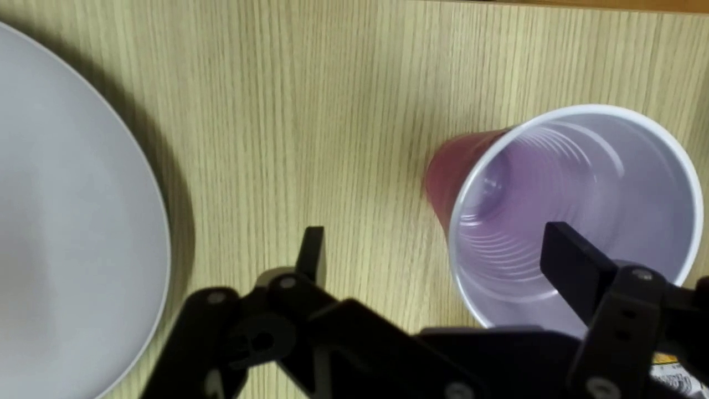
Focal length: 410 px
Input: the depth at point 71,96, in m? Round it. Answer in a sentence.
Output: The estimated depth of point 71,96 from the camera is 0.23 metres.
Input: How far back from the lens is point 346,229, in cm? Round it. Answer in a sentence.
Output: From the viewpoint of this photo, point 346,229 is 26 centimetres away.
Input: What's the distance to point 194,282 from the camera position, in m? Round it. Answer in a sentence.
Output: The range from the camera to point 194,282 is 0.26 metres.
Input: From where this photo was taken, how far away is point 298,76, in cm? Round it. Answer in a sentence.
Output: Looking through the camera, point 298,76 is about 24 centimetres away.
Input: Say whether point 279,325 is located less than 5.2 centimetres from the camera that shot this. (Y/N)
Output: N
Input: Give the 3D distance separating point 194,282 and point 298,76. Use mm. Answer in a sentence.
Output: Between point 194,282 and point 298,76, the distance is 147 millimetres.
